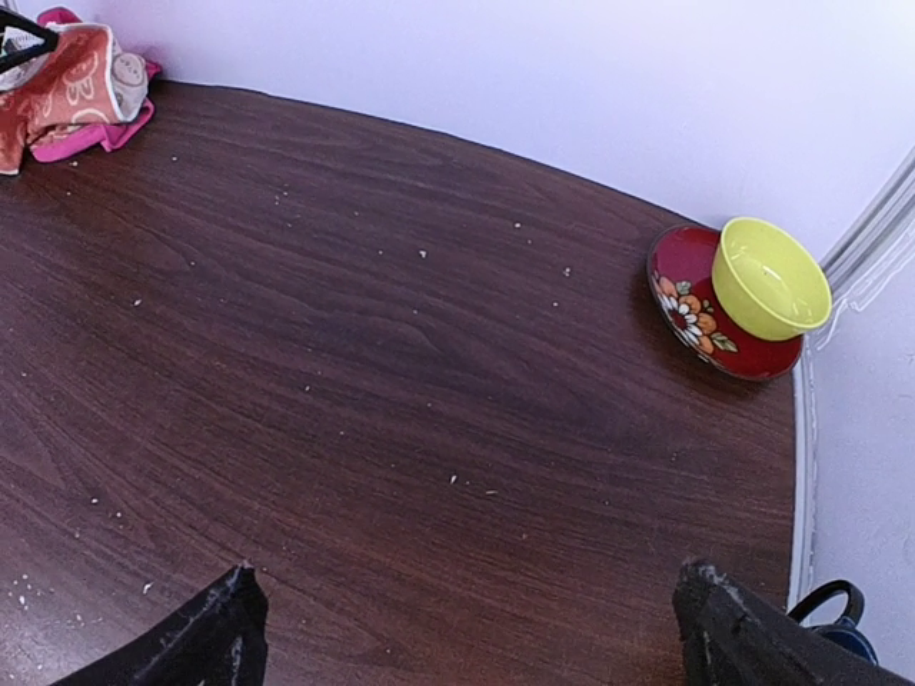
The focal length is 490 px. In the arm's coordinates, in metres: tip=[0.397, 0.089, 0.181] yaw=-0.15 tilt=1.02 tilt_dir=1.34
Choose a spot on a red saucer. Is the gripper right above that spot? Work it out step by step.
Red saucer: at (681, 256)
Where the gripper would land: (429, 619)
Error right in the picture ≈ 0.202 m
Error up in the picture ≈ 0.265 m
Picture right, in the arm's axes = (cos(yaw), sin(yaw)) = (cos(-0.15), sin(-0.15)) = (0.989, -0.149)
Picture up, in the arm's axes = (-sin(yaw), cos(yaw)) = (0.149, 0.989)
Move = error right * picture right + error up * picture up = 0.202 * (0.989, -0.149) + 0.265 * (0.149, 0.989) = (0.239, 0.232) m
Goal = tip + move = (0.397, 0.089) + (0.239, 0.232) = (0.636, 0.321) m
Length of the move = sqrt(0.239^2 + 0.232^2) = 0.333 m
Lined up (within 0.02 m)? 0.333 >= 0.02, so no
